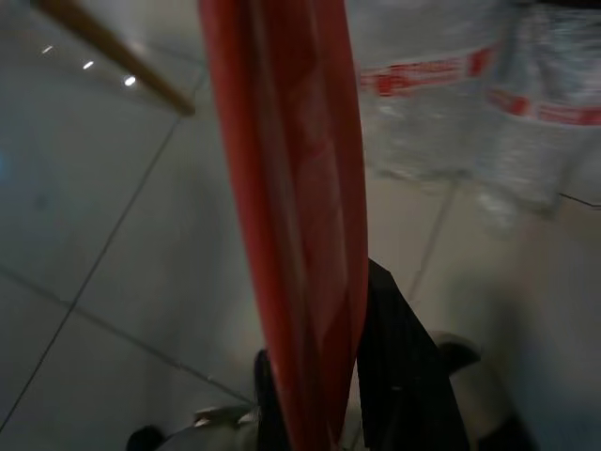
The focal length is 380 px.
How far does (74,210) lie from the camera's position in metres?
0.903

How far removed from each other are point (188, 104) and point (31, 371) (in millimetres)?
691

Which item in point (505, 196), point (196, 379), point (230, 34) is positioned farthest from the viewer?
point (196, 379)

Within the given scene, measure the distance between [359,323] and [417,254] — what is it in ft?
2.043

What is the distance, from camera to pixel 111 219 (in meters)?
0.887

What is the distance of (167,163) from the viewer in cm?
90.6

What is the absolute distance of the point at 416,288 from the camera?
0.652 meters

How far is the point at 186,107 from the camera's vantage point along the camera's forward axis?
91.3 cm

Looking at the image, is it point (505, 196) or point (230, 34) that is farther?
point (505, 196)

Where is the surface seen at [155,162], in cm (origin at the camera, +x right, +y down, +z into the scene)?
(-34.9, -15.5, 91.0)

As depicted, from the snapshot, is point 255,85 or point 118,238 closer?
point 255,85

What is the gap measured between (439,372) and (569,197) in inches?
27.74

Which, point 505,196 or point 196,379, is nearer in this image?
point 505,196

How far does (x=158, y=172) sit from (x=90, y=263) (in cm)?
25.6

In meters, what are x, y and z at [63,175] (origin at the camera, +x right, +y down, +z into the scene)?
(-0.579, -0.127, 0.928)

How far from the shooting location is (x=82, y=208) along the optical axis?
2.957 ft

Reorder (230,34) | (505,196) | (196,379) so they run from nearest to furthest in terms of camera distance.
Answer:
(230,34) → (505,196) → (196,379)

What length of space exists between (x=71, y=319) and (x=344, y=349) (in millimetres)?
966

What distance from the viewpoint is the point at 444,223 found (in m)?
0.675

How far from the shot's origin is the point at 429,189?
699mm

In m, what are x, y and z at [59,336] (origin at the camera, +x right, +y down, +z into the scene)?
(-0.541, 0.242, 0.857)

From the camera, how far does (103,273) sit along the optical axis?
870 mm
